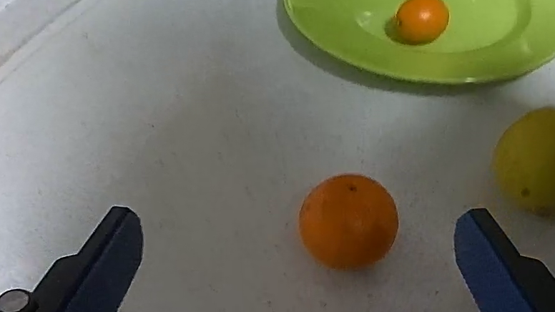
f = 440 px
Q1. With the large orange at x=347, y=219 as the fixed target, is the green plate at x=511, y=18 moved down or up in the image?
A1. Down.

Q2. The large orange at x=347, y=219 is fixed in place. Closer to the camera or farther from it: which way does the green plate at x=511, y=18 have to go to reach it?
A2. Closer.

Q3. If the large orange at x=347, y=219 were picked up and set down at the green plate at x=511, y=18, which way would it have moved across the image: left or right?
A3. Right.

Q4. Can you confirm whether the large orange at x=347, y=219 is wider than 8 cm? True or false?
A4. False.

